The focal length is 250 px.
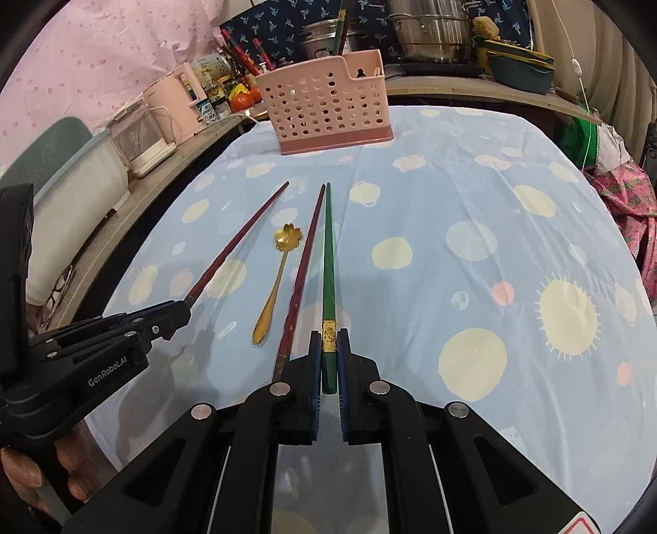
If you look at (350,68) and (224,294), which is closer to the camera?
(224,294)

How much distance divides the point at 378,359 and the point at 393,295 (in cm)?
4.8

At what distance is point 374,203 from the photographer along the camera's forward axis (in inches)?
9.63

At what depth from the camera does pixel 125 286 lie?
0.927 ft

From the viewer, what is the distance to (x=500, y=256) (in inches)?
6.75

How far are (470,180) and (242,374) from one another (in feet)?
0.95

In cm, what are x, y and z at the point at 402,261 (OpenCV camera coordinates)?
(5.6, -1.2, 19.5)

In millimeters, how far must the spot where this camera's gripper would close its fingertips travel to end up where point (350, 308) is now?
55

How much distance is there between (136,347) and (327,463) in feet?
0.40

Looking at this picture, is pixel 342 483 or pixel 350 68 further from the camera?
pixel 350 68

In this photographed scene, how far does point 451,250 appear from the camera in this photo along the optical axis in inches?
7.39

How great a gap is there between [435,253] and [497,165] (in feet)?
0.59

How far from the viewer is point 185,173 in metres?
0.46

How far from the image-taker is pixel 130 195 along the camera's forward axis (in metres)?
0.44

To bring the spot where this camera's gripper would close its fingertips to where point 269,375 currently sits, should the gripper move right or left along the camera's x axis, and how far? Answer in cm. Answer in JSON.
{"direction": "left", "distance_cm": 4.3}

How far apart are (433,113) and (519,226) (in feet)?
1.09

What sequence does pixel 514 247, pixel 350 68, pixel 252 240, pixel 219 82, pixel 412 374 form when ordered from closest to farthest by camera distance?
pixel 412 374 → pixel 514 247 → pixel 252 240 → pixel 350 68 → pixel 219 82

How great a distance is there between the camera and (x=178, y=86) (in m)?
0.50

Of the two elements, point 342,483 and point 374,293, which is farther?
point 374,293

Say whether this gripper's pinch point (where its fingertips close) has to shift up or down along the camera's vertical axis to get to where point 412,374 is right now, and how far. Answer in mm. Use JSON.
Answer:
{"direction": "down", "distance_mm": 24}

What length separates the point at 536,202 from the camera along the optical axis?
0.20 meters

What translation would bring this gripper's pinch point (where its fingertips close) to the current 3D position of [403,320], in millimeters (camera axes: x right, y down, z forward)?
(48, -7, 35)

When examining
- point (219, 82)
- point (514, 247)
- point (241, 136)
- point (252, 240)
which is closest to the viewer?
point (514, 247)

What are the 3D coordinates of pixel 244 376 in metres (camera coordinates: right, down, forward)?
(-0.062, 0.073, 0.166)

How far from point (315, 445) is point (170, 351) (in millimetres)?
158

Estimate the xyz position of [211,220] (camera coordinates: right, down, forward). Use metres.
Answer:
(-0.159, -0.074, 0.308)

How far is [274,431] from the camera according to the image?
59 millimetres
